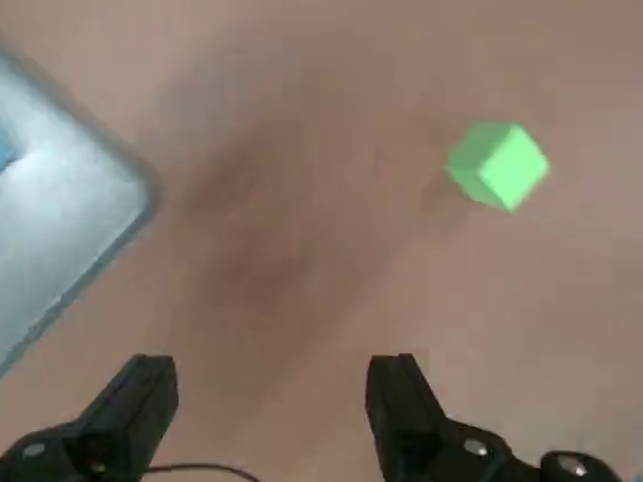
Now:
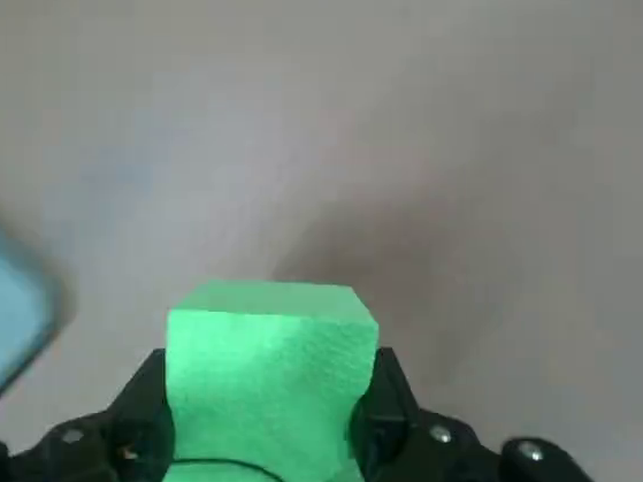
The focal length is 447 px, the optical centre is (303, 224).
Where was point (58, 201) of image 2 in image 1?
[160, 106]
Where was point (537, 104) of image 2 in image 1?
[498, 54]
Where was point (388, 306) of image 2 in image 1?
[399, 192]
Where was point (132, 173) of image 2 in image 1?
[224, 85]
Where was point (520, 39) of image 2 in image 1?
[493, 7]
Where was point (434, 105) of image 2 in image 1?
[437, 49]
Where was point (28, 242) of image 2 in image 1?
[133, 140]
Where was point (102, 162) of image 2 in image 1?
[199, 75]
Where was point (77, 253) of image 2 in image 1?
[176, 150]
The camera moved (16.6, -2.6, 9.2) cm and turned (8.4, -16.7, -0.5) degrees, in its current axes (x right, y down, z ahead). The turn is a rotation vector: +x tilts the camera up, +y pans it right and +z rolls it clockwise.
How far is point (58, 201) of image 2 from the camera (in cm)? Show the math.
In image 1: (160, 106)
Lens distortion: small
With the camera's turn undone = (160, 106) rotated by (-8.4, 16.7, 0.5) degrees = (298, 178)
Parallax in x = 298 - 58 = 240 px
Pixels from centre = 298 - 303 = -5 px
Depth = (focal length · move right - pixels from centre · move ahead) / parallax = (447 · 16.6 - (-5) · 9.2) / 240 = (7420.2 - (-46)) / 240 = 7466.2 / 240 = 31.1 cm
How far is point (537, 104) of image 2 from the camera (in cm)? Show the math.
In image 1: (498, 54)
Lens distortion: small
With the camera's turn undone = (498, 54) rotated by (-8.4, 16.7, 0.5) degrees = (668, 103)
Parallax in x = 668 - 537 = 131 px
Pixels from centre = 668 - 303 = 365 px
Depth = (focal length · move right - pixels from centre · move ahead) / parallax = (447 · 16.6 - 365 · 9.2) / 131 = (7420.2 - 3358) / 131 = 4062.2 / 131 = 31.0 cm
